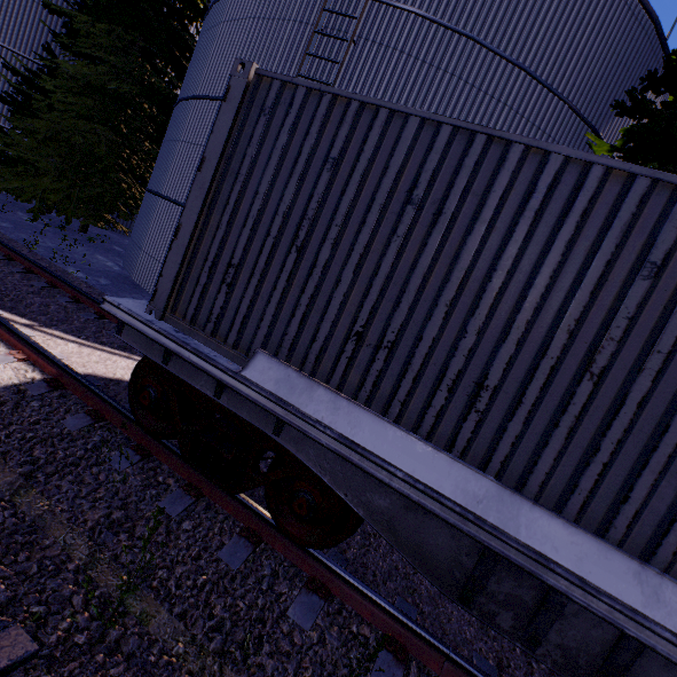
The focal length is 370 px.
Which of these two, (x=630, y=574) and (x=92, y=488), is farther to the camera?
(x=92, y=488)

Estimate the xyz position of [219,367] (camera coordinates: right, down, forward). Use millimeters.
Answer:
(-1072, 254, 3343)

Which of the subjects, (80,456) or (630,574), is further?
(80,456)

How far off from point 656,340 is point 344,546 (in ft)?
11.3

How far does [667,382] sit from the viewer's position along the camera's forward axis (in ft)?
7.78

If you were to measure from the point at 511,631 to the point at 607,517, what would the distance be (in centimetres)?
107

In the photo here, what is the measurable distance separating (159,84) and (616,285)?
54.4ft

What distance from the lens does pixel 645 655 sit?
2354mm

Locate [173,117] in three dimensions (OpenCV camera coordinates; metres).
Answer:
(-5.61, -7.54, 12.43)

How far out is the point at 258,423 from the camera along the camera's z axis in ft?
11.1

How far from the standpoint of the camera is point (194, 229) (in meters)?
3.67

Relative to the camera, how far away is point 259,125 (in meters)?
3.42

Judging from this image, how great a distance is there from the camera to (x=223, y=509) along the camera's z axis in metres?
3.75

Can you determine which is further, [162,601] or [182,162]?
[182,162]

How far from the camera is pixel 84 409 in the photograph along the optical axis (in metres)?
4.38

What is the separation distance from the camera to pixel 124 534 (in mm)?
3209

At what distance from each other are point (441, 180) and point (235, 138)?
2.05 m

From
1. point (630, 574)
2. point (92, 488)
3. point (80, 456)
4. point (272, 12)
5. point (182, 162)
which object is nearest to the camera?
point (630, 574)

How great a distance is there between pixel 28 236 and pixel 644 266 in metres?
15.1

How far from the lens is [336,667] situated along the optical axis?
2.83 m

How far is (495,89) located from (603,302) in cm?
851

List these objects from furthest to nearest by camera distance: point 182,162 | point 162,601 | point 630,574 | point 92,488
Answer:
point 182,162
point 92,488
point 162,601
point 630,574

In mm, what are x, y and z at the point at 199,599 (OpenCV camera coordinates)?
(-1076, 2029, 2941)
